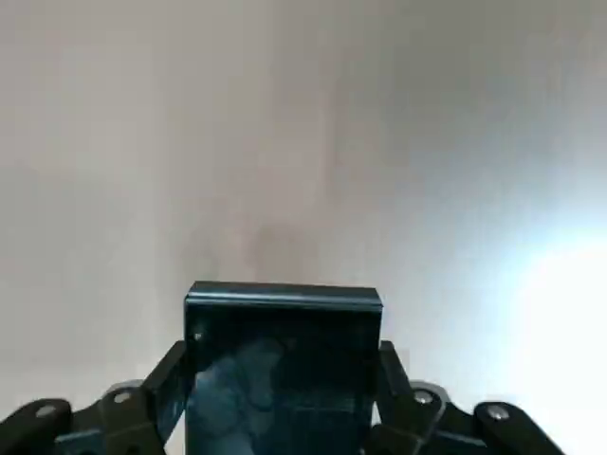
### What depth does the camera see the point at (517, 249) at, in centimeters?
21.6

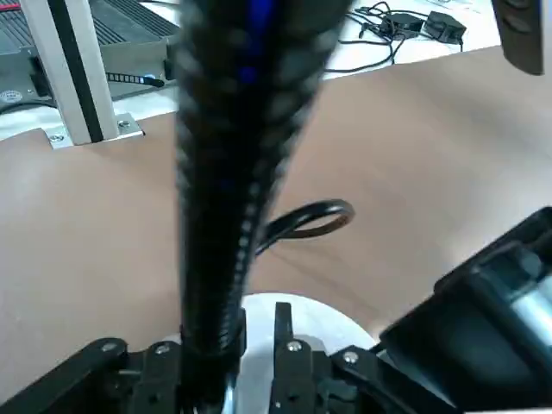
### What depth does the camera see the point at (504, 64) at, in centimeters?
64.8

